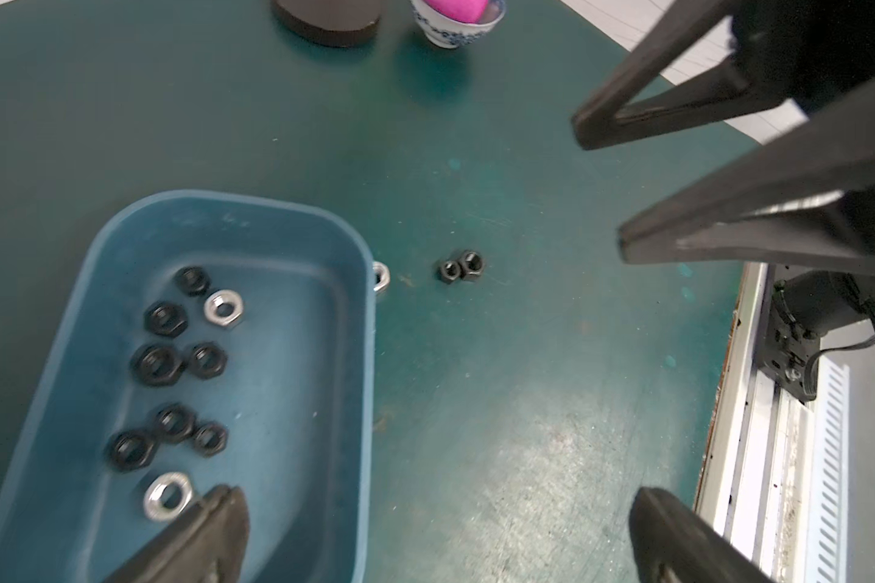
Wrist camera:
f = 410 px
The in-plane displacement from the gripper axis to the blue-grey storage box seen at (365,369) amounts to 4.5 cm to the left and 6.9 cm down.
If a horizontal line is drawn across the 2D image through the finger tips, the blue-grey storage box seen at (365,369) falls above it.
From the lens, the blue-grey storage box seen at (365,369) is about 24.9 cm away.
